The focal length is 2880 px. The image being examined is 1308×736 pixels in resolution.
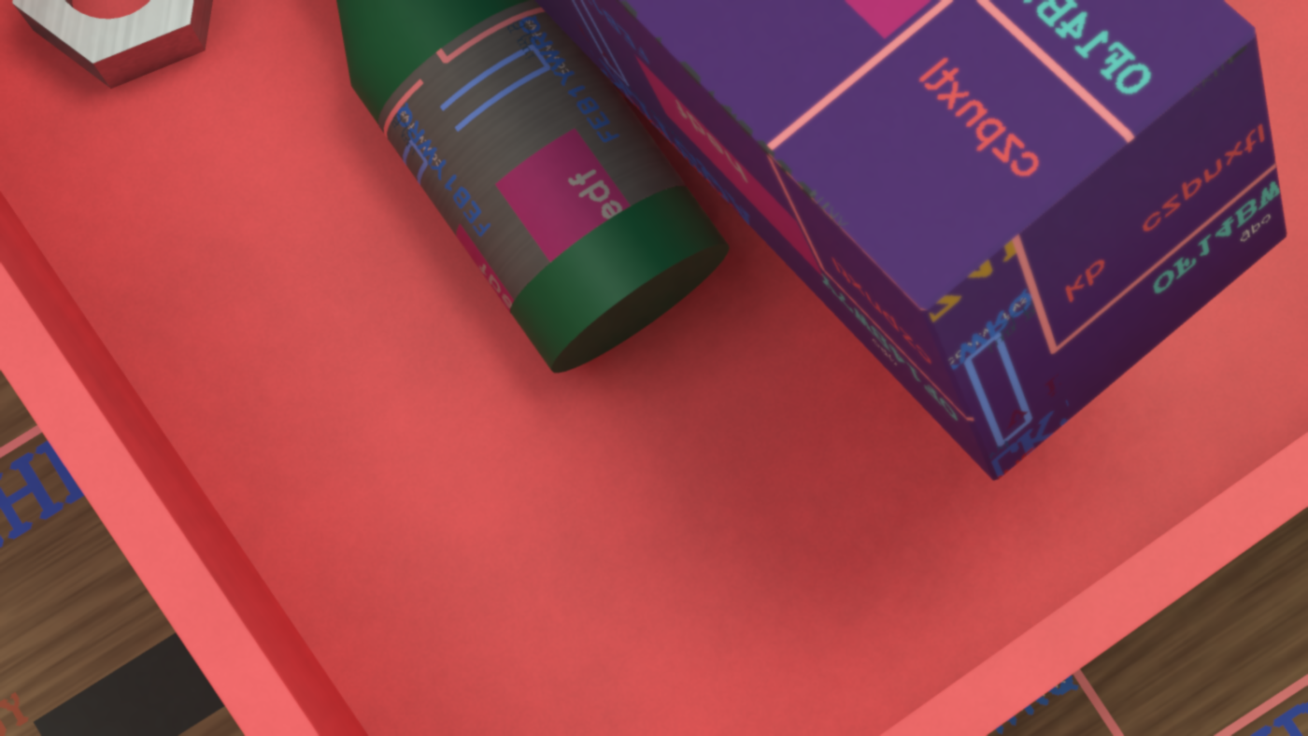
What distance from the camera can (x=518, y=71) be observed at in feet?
1.924

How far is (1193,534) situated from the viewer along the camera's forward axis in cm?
49.6

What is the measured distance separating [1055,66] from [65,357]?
180 millimetres

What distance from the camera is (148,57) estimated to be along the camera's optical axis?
62.3 cm

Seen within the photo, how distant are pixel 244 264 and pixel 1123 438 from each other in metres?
0.194

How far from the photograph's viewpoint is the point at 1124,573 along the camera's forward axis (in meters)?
0.495

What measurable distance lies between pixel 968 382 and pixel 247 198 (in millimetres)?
207

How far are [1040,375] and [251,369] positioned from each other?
19.8cm

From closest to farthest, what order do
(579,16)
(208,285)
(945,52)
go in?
(945,52) → (579,16) → (208,285)

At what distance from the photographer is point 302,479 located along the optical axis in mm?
617

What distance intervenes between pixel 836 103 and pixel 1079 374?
0.072 m

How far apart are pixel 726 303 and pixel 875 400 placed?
0.126ft

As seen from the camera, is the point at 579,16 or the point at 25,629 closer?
the point at 579,16

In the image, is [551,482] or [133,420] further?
[551,482]

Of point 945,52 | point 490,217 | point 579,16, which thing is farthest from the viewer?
point 490,217

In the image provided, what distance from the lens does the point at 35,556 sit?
618 millimetres

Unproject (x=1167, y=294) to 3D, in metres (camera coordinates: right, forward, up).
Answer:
(0.090, 0.507, 0.013)

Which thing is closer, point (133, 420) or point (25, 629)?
point (133, 420)

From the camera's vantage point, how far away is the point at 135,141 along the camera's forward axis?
63.1 cm

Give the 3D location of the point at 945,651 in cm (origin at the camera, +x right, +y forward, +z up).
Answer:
(6.2, 61.0, -6.0)

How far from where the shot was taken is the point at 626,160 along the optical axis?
58.7 cm

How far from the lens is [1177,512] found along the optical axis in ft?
2.016

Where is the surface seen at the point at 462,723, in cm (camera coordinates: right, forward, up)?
(-4.1, 60.8, -7.5)
